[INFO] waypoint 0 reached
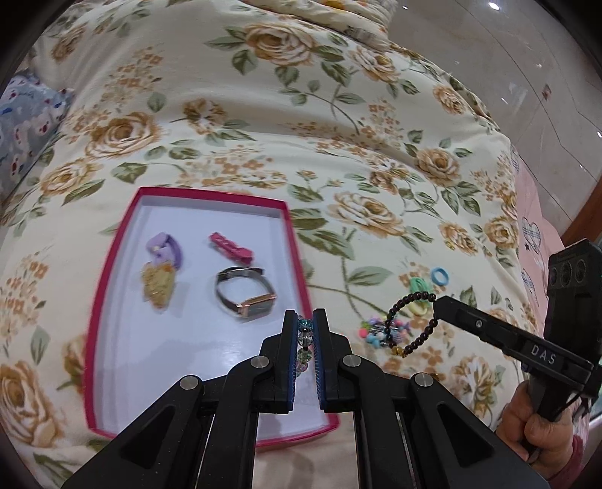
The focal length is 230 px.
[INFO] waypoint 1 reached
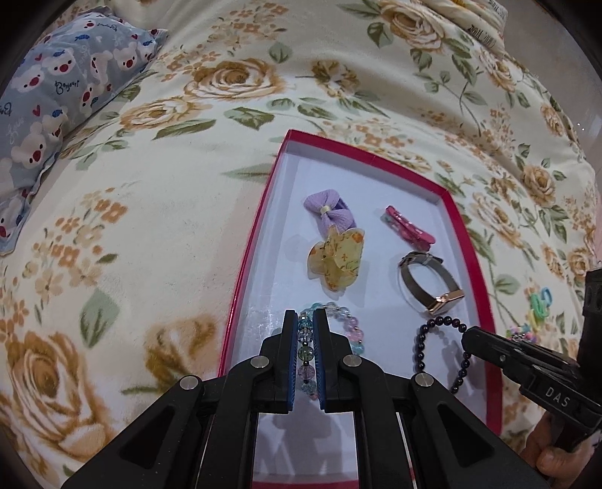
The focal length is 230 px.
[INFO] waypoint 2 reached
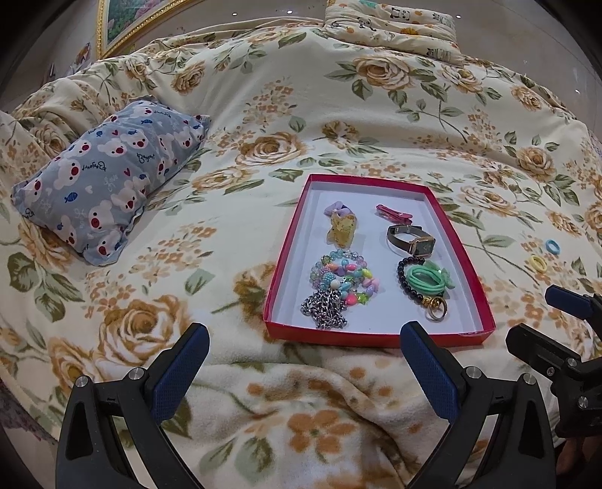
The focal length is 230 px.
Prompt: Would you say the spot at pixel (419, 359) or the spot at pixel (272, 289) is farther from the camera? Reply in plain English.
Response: The spot at pixel (272, 289) is the farther one.

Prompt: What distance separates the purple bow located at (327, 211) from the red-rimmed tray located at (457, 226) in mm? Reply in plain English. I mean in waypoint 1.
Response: That's roughly 166 millimetres.

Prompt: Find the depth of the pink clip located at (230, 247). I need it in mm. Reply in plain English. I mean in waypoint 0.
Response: I'd estimate 262 millimetres.

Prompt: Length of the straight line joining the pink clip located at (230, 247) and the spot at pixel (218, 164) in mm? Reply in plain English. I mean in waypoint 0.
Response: About 212 millimetres, straight-line.

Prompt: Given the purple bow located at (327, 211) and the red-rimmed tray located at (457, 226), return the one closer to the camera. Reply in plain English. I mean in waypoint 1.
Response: That's the purple bow.

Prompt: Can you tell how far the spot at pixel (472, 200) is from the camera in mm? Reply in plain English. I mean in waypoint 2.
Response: Close to 366 millimetres.

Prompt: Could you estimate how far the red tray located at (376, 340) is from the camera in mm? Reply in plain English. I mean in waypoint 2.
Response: 170 millimetres.

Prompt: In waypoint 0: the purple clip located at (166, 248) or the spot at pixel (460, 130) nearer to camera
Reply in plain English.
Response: The closer one is the purple clip located at (166, 248).

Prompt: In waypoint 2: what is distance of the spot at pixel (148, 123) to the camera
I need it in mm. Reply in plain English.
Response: 423 millimetres, roughly.

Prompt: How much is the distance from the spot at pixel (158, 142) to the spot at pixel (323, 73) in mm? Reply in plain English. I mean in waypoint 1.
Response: I'd say 327 millimetres.

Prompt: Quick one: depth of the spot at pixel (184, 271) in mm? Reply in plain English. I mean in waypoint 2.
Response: Depth: 296 millimetres.

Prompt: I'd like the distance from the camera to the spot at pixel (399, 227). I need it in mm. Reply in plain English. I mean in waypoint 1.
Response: About 212 millimetres from the camera.

